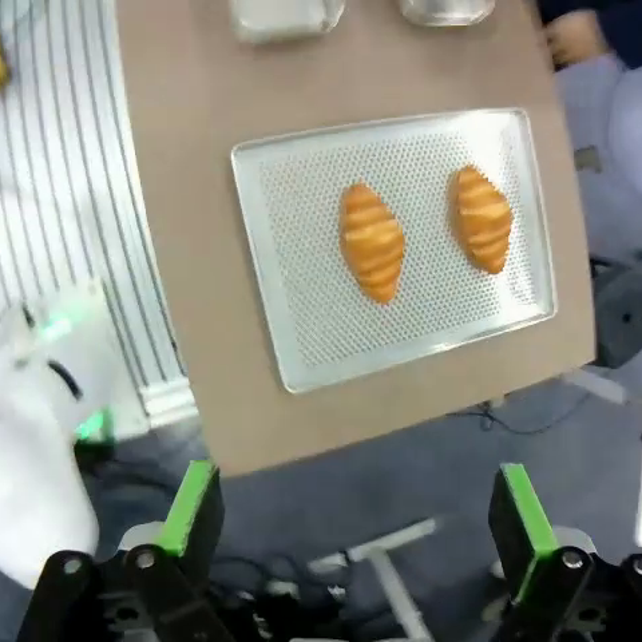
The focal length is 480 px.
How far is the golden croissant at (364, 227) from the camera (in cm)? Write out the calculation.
True size ~ 13.0 cm
Edge pixels: (346, 191), (395, 289)
Apparent size = sqrt((395 - 346)**2 + (289 - 191)**2) = 110 px
Distance = focal length * true size / apparent size = 480 * 13.0 / 110 = 56.7 cm
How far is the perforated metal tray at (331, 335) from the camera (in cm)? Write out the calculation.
True size ~ 30.7 cm
Edge pixels: (376, 121), (421, 355)
Apparent size = sqrt((421 - 376)**2 + (355 - 121)**2) = 238 px
Distance = focal length * true size / apparent size = 480 * 30.7 / 238 = 61.9 cm
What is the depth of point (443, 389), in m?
0.659
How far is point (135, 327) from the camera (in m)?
0.658
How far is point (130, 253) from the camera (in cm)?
63.6
